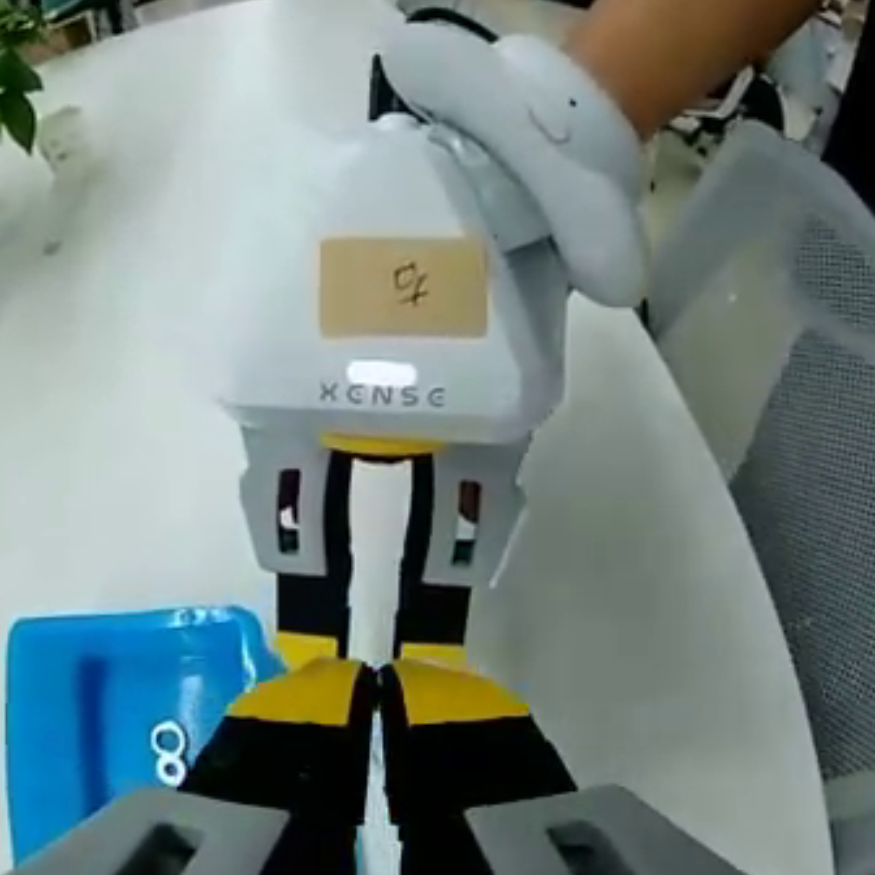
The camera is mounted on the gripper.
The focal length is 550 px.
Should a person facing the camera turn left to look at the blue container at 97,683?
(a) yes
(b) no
b
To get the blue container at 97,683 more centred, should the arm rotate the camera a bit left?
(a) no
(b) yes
b
